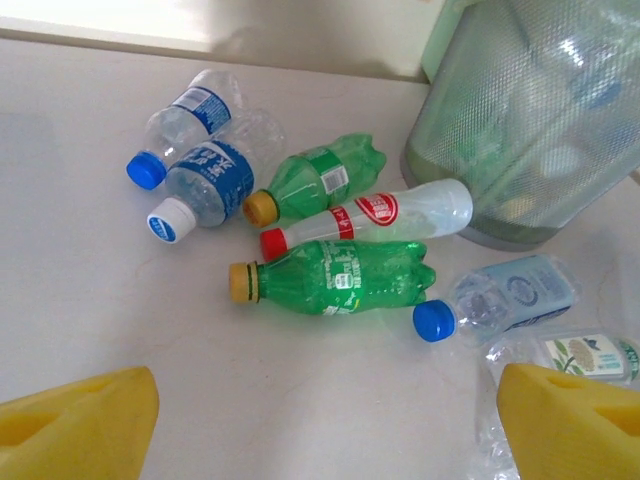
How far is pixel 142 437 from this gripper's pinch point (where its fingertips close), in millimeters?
43

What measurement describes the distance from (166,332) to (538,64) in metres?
0.348

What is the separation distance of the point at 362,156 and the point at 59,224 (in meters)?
0.273

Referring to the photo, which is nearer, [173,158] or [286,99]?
[173,158]

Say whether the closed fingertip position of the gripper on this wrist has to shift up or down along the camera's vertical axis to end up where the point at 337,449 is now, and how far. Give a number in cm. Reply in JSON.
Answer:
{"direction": "down", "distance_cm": 10.7}

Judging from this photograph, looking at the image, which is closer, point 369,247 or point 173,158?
point 369,247

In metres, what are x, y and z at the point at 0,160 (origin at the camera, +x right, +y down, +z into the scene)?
(-0.281, -0.069, 0.342)

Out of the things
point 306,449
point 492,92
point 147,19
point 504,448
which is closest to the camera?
point 306,449

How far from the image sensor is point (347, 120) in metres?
0.526

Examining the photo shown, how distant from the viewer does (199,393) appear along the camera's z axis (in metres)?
0.265

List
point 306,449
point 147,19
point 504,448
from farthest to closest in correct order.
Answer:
point 147,19 > point 504,448 > point 306,449

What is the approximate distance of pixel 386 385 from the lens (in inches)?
11.94

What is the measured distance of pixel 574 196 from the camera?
14.82 inches

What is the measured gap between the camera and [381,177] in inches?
18.32

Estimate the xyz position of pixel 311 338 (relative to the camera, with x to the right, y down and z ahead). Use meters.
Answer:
(-0.007, 0.078, 0.312)

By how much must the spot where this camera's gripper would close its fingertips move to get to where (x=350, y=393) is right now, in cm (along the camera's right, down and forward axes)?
(2.1, 8.0, 19.8)

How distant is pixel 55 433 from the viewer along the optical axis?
0.206ft

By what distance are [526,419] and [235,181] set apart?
0.929ft

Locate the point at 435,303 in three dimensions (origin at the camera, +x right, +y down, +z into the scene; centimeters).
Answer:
(9.2, 5.1, 31.4)

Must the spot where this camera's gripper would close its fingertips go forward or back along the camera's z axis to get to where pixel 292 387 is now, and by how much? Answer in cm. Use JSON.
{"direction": "forward", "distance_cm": 19.0}

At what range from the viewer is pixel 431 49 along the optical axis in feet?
2.040

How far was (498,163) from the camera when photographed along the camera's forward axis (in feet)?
1.201

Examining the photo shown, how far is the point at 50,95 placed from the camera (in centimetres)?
40.9

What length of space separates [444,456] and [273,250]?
200mm

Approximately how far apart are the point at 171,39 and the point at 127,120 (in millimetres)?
186

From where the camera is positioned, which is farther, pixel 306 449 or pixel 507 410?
pixel 306 449

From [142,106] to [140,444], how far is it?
42.9 centimetres
